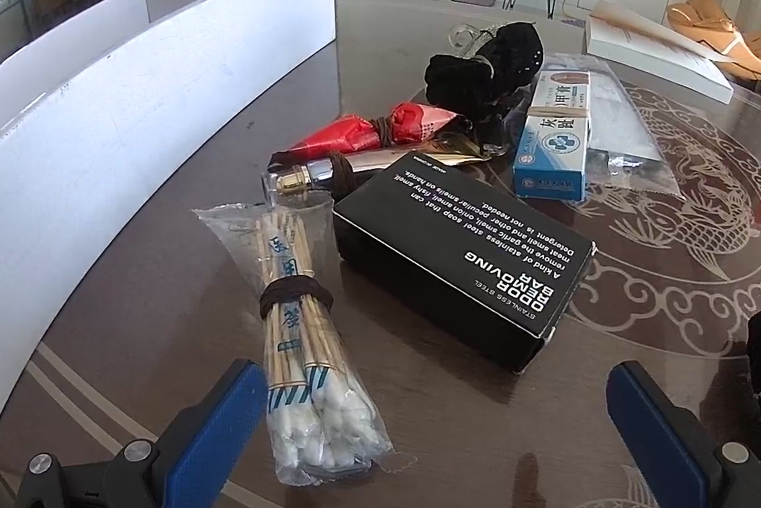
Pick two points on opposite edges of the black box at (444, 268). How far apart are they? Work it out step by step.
Real span ≈ 6.6 cm
Opposite edges: (418, 312), (493, 187)
Apparent span = sqrt((493 - 418)^2 + (312 - 187)^2) = 146 px
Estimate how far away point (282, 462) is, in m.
0.11
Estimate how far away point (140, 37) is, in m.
0.17
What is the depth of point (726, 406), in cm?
15.1
